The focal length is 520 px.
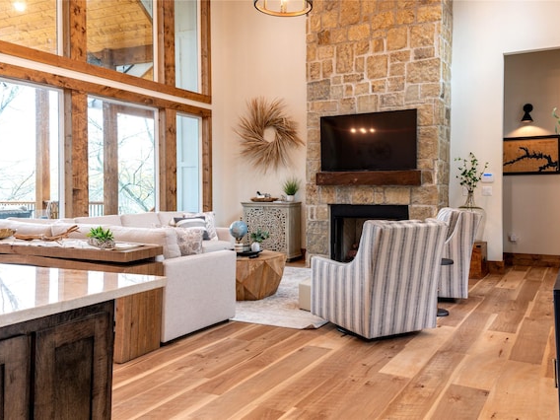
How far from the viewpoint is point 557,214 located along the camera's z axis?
705 cm

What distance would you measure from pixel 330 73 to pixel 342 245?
7.79 ft

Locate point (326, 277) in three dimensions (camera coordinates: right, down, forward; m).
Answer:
(0.35, 0.51, 3.90)

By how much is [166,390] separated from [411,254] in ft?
5.87

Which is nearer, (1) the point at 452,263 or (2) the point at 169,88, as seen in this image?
(1) the point at 452,263

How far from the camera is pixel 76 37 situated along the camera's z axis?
19.6ft

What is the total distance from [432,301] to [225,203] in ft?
17.5

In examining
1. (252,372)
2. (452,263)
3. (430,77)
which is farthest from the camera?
(430,77)

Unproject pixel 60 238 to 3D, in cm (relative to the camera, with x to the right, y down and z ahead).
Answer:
(-159, 20, 377)

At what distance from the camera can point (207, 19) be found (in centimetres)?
822

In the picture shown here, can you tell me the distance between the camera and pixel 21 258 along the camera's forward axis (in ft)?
11.8

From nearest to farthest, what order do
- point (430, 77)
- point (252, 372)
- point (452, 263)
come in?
point (252, 372), point (452, 263), point (430, 77)

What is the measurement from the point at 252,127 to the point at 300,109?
822mm

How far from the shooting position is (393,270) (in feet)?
11.4

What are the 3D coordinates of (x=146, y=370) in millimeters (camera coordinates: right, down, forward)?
(-803, 964, 3125)

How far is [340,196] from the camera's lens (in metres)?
7.08

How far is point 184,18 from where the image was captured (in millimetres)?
7915

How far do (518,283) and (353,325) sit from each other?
124 inches

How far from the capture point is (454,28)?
22.6 feet

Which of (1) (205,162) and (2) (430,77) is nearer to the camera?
(2) (430,77)

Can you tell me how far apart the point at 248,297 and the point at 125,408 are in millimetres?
2456

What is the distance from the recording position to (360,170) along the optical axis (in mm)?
6943

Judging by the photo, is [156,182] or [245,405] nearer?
[245,405]
